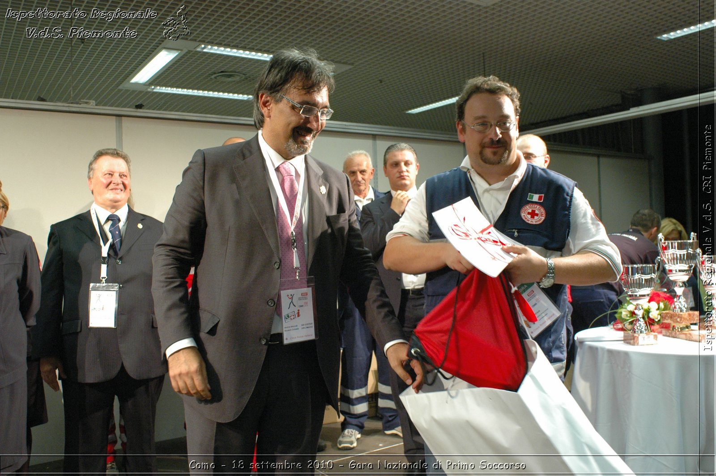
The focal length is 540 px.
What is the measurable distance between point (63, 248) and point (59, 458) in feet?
4.79

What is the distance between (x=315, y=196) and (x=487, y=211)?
52 centimetres

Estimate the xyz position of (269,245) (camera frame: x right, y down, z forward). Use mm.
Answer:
(-237, 20, 1438)

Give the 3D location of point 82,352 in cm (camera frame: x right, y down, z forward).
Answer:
(-134, 55, 260)

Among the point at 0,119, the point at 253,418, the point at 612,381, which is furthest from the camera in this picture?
the point at 0,119

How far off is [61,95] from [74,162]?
18.9 ft

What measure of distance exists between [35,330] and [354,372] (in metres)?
1.88

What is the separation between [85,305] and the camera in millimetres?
2652

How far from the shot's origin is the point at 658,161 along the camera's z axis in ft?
25.0

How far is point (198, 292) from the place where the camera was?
4.79ft

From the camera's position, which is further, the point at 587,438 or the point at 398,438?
the point at 398,438

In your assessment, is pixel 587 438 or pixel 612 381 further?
pixel 612 381

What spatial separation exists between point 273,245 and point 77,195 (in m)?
2.46

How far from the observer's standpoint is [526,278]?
4.38ft

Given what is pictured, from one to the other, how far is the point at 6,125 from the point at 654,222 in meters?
4.75

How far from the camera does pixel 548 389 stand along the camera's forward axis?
3.85 feet

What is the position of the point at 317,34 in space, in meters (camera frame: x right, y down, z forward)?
(-0.45, -2.29, 6.04)

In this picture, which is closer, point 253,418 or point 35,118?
point 253,418

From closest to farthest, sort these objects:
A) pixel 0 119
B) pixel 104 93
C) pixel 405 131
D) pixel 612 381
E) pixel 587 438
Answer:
1. pixel 587 438
2. pixel 612 381
3. pixel 0 119
4. pixel 405 131
5. pixel 104 93

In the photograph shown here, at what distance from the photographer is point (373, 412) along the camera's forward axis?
4289mm

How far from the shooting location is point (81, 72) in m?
6.88

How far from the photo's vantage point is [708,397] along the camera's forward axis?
87.4 inches

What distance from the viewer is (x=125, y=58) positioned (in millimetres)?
6395
